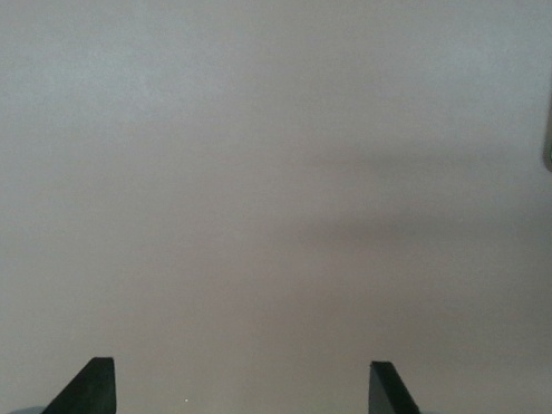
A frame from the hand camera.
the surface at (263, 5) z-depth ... 22.3 inches
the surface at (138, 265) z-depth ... 25.0 inches
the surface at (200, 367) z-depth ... 26.5 inches
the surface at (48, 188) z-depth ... 23.9 inches
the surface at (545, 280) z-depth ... 25.8 inches
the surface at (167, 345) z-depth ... 26.1 inches
